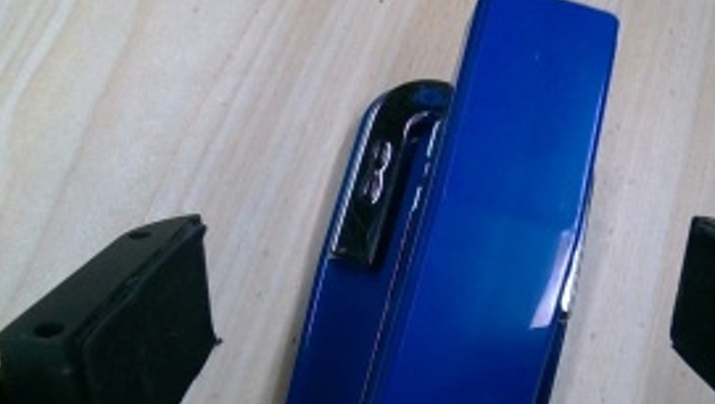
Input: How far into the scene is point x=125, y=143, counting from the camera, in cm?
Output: 14.4 cm
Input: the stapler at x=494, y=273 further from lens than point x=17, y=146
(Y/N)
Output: N
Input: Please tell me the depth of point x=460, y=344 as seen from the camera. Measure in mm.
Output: 84 mm
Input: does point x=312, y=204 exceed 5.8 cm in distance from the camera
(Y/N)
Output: Y
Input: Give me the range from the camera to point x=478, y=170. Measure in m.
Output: 0.092 m
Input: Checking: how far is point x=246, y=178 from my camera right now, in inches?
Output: 5.6 in
